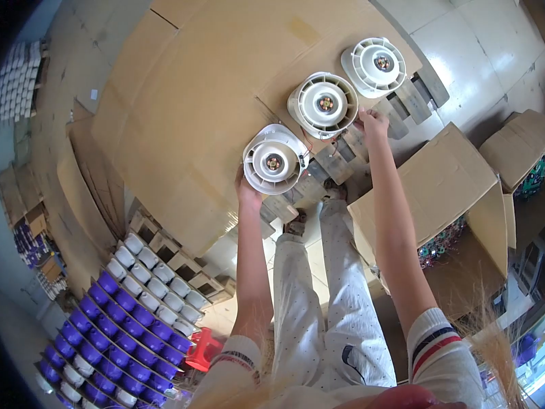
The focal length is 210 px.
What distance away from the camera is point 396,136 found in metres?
0.60

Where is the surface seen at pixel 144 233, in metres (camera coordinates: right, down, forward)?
(-0.910, 0.202, 1.267)

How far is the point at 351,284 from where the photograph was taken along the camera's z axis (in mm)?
492

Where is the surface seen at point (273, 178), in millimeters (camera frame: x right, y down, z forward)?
(2, -57, 456)

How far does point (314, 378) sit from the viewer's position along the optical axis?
14.51 inches

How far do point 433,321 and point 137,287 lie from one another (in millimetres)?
1400

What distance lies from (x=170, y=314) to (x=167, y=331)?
0.13 meters

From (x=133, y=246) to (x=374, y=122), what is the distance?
4.534ft

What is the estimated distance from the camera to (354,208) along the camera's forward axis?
0.56 m

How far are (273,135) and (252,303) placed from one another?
324mm

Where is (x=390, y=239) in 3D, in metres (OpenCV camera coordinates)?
(0.174, 0.053, 0.272)

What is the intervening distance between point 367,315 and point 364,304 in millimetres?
33

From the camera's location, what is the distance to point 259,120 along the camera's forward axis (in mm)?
457

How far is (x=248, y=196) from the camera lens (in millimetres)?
463

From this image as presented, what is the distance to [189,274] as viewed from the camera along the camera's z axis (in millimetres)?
1364

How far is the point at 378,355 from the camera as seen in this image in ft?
1.13

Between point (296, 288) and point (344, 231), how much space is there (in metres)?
0.28

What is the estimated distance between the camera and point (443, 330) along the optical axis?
13.6cm
